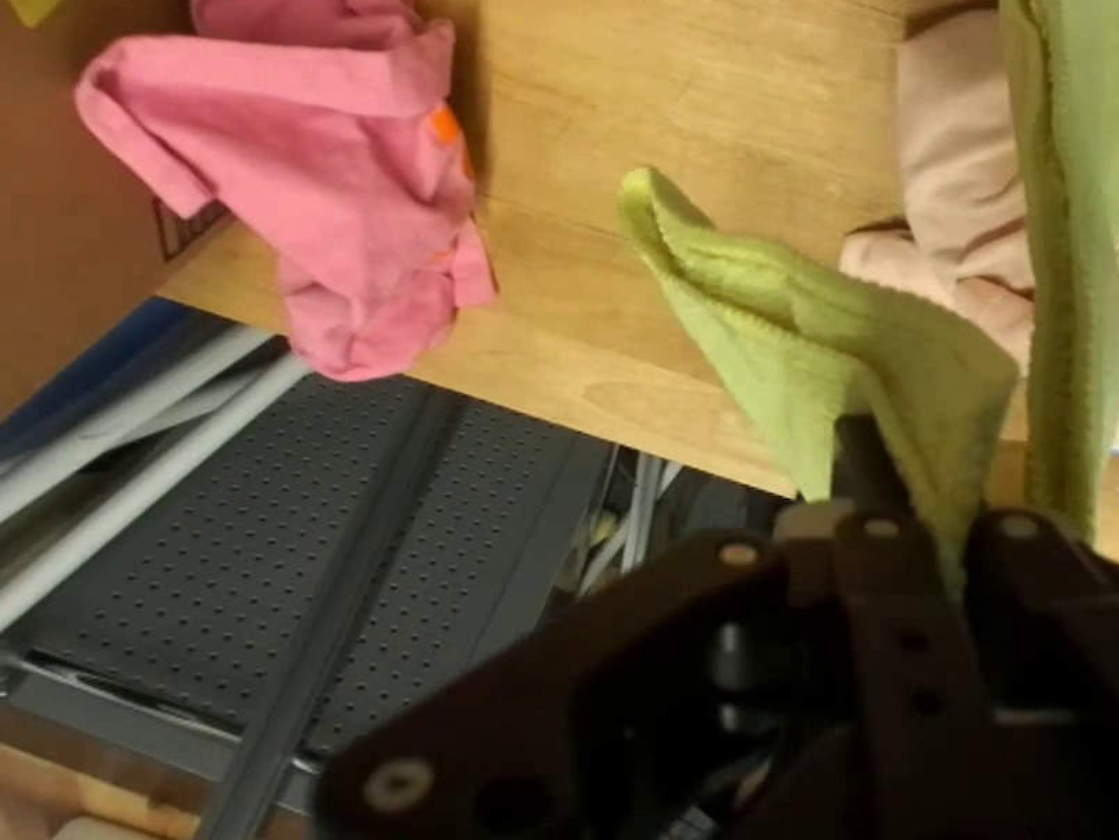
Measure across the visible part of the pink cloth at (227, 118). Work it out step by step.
Actual size ~ 14.9 cm
Edges: (99, 139), (448, 84)
Apparent size = sqrt((448 - 99)**2 + (139 - 84)**2) = 353 px
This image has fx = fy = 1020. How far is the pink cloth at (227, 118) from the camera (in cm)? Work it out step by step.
Distance from the camera = focal length * actual size / apparent size = 1020 * 14.9 / 353 = 43.1 cm
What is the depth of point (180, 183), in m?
0.448
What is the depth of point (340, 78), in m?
0.436
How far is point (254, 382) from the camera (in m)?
1.139
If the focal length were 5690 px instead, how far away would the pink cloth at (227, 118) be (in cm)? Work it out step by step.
Distance from the camera = focal length * actual size / apparent size = 5690 * 14.9 / 353 = 240.2 cm
